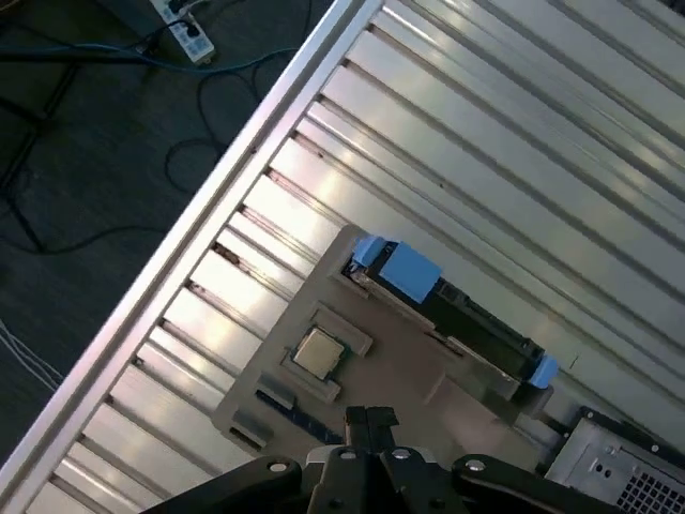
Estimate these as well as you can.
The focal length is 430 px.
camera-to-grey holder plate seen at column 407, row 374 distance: 36 cm
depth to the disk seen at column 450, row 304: 22 cm
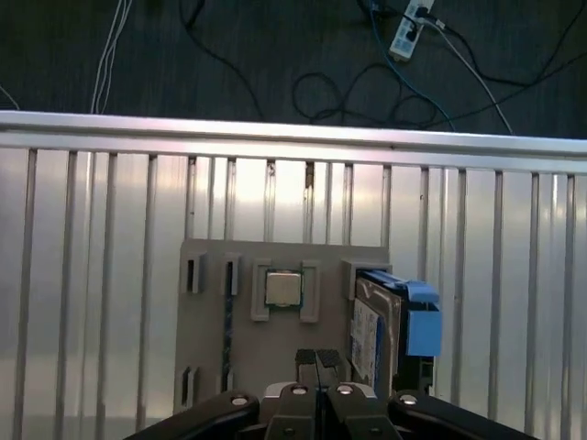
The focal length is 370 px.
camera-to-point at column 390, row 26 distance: 124 cm
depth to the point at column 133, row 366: 36 cm
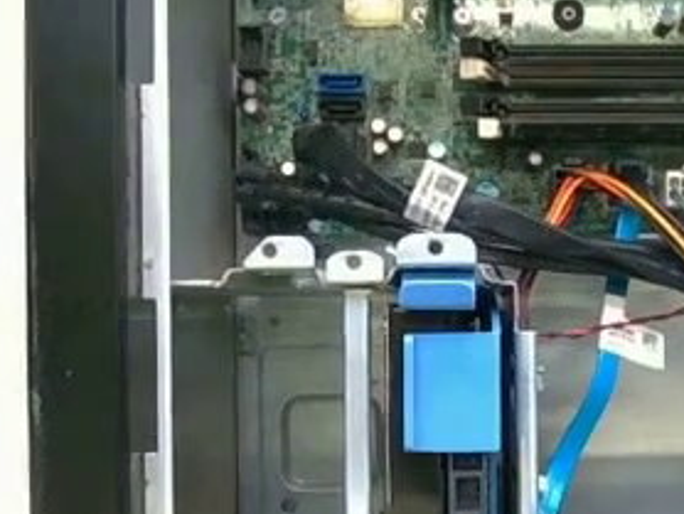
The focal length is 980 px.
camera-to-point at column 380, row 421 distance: 22 cm
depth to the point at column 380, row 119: 35 cm
